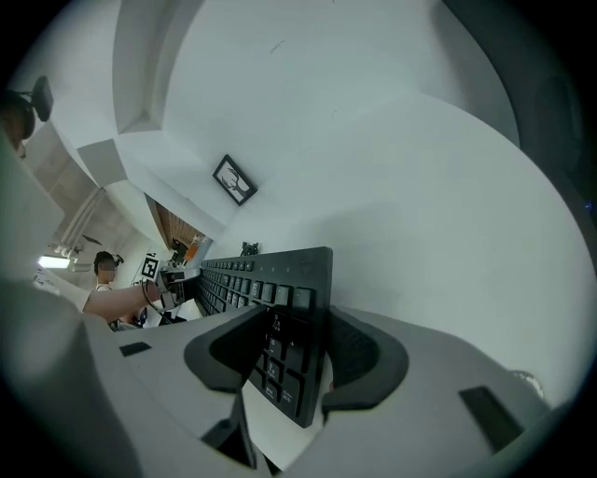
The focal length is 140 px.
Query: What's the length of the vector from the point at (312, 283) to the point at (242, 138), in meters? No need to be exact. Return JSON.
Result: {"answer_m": 0.55}
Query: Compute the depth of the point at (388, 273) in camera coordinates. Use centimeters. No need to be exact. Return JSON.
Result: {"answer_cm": 10}
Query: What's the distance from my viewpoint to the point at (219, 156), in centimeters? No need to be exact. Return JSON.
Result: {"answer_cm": 51}
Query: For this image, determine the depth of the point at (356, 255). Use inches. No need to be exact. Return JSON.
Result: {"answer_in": 5}
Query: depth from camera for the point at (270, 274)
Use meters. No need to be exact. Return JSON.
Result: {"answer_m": 0.12}
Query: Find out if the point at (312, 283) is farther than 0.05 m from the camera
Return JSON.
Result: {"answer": true}
